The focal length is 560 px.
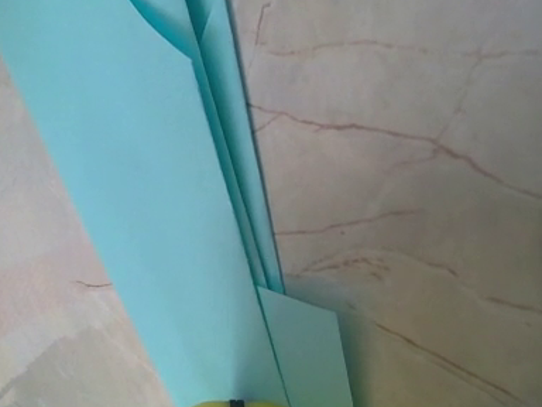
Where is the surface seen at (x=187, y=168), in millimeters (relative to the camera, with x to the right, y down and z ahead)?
(-12, -5, 80)

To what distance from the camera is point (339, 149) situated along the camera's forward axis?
0.064 metres

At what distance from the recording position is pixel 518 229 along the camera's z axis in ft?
0.177

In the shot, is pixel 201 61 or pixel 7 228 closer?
pixel 201 61

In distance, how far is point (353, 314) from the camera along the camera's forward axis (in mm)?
71

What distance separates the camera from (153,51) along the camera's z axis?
0.077 metres

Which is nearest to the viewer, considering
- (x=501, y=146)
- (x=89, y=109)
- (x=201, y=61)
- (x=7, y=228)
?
(x=501, y=146)

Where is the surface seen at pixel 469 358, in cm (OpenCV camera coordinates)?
(2.2, 1.7, 6.2)

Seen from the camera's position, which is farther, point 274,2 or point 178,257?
point 178,257

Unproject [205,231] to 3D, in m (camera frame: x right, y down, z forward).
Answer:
(-0.010, 0.004, 0.082)

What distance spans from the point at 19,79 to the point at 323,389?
82mm

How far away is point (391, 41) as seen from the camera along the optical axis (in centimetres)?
5.6

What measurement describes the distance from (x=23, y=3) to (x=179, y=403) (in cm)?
7.9

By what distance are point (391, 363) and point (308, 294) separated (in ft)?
0.045

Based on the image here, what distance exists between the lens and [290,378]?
8.1 cm

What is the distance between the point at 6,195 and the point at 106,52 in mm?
65

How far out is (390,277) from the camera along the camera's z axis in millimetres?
65

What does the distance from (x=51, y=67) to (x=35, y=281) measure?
63 mm

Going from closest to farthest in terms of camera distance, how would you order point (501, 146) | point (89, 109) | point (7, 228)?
point (501, 146), point (89, 109), point (7, 228)

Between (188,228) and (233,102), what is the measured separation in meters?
0.023

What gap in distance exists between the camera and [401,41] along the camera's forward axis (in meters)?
0.056

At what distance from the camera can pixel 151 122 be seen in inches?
3.25

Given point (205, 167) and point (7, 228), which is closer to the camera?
point (205, 167)
